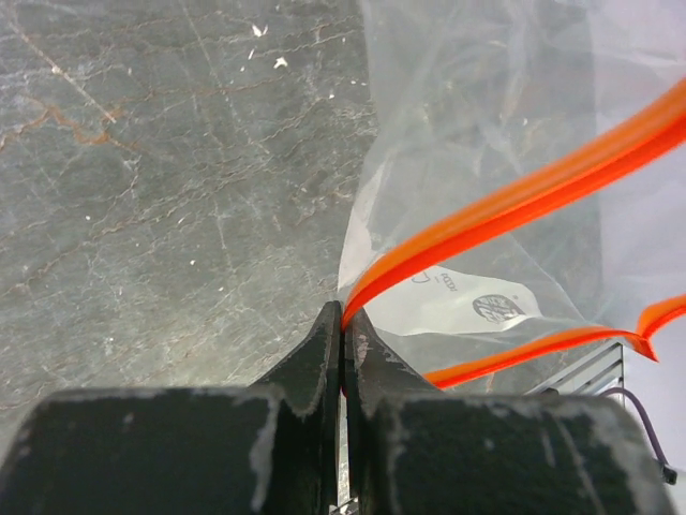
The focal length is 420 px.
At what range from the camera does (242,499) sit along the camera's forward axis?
29 millimetres

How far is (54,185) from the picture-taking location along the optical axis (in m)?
0.22

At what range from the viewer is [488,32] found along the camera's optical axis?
435 mm

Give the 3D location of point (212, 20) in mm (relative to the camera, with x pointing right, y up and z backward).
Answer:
(-89, 153, -269)

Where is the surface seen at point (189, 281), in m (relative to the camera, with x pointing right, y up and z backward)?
(-0.102, -0.016, -0.265)

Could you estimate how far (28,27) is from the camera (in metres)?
0.21

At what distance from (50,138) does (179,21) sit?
10.5 cm

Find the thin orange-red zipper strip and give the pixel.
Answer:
(515,197)

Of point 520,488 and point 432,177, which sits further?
point 432,177

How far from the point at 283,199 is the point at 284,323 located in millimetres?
90

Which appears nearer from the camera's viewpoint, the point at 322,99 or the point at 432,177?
the point at 322,99

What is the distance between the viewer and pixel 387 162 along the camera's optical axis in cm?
36.1

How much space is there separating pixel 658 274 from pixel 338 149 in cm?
57.4

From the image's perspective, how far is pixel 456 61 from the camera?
0.41 meters

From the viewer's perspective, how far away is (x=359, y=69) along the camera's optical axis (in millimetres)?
339

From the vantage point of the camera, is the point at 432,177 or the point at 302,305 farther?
the point at 432,177

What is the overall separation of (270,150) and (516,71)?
0.33m

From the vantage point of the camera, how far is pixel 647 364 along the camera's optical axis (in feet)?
2.07
